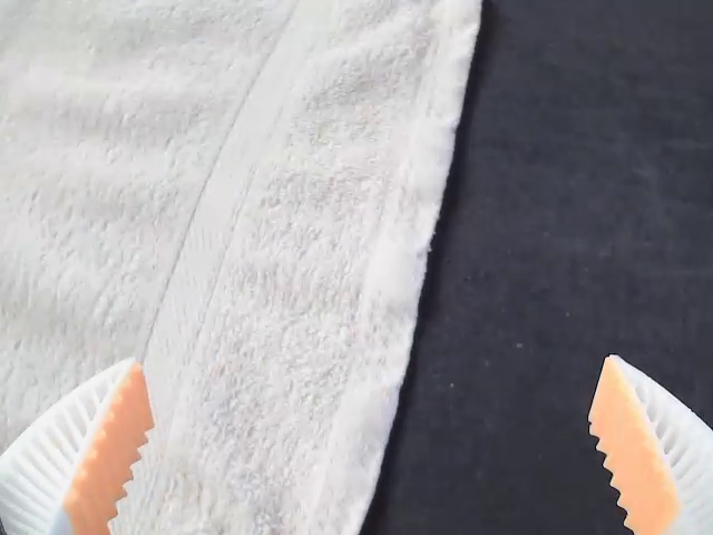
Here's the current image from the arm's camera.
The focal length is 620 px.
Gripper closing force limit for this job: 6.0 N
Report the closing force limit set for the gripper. The gripper's closing force limit is 6.0 N.
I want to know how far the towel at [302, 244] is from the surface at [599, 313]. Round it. 11 cm.
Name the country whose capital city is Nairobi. Nairobi is the capital city of Kenya.
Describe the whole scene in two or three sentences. A white terry towel with a flat woven band near its hem covers the left side of the view. To its right is a dark, fabric-like surface with a few tiny specks on it. Two ribbed white gripper fingers with orange, jagged pads reach in from the bottom corners.
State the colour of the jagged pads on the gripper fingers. Light orange
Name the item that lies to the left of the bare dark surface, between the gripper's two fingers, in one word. Towel
